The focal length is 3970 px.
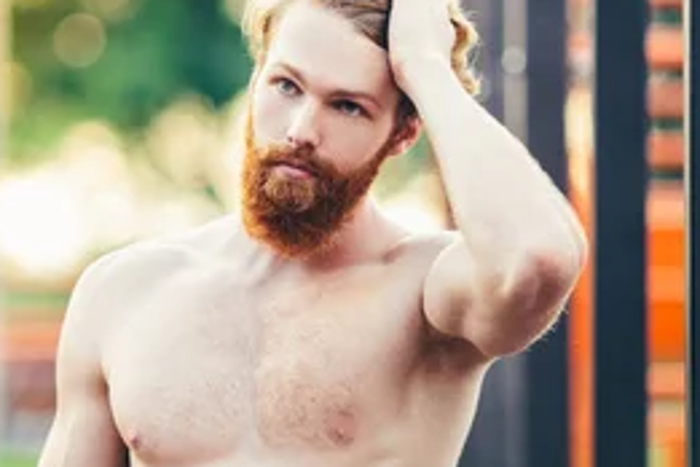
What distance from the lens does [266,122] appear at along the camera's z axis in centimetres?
458

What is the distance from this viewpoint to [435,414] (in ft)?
15.4

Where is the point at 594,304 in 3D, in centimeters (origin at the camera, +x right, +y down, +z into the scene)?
(35, 10, 564)

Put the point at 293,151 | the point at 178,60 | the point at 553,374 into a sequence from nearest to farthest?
the point at 293,151, the point at 553,374, the point at 178,60

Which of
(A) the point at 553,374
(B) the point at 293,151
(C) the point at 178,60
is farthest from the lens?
(C) the point at 178,60

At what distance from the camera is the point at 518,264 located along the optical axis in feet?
13.7

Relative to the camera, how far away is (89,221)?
32270 millimetres

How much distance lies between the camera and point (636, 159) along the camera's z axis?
5.66m

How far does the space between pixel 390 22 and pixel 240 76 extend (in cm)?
2569

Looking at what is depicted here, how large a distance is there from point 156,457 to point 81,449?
15 cm

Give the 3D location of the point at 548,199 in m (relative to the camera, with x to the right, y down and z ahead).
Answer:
(0.21, -0.04, 4.27)

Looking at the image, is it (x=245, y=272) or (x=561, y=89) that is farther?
(x=561, y=89)

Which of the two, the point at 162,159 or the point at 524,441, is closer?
the point at 524,441

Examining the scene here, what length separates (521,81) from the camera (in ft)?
24.7

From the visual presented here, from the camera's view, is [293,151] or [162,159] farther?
[162,159]

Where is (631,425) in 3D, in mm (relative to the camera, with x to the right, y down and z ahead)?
(401, 273, 5658)

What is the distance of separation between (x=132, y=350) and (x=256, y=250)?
242mm

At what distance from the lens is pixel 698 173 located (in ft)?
13.7

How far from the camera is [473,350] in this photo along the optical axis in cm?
470

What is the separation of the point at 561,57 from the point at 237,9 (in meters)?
23.5

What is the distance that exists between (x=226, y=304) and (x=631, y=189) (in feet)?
3.36

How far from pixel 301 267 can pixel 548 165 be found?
2.62 meters

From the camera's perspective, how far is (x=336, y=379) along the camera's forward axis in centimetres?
464
